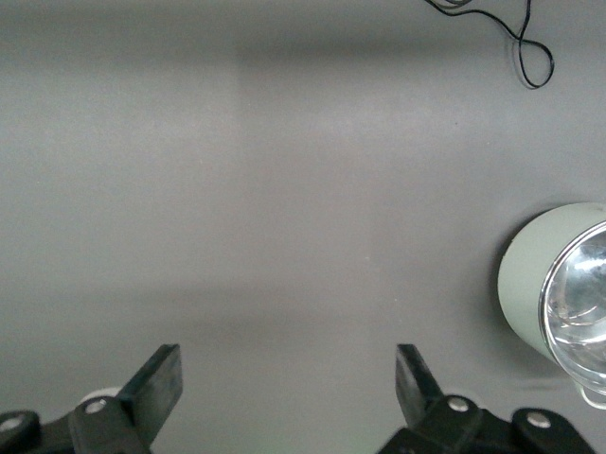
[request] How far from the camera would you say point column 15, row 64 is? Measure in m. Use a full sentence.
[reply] The z-distance from the camera to point column 15, row 64 is 0.567 m.
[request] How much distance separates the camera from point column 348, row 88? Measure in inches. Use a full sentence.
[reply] Along the camera's viewing axis, point column 348, row 88 is 22.0 in out.
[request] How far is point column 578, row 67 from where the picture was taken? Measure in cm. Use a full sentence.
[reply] Point column 578, row 67 lies at roughly 54.5 cm from the camera.
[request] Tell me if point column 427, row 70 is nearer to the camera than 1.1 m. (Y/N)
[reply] Y.
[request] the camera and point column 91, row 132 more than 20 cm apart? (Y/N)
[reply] Y.
